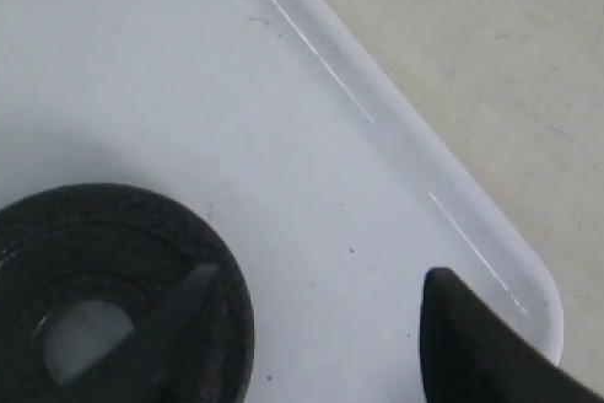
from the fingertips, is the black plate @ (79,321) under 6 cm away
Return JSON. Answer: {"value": false}
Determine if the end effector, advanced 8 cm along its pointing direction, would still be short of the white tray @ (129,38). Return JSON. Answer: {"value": true}
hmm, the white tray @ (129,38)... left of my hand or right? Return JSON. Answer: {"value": "left"}
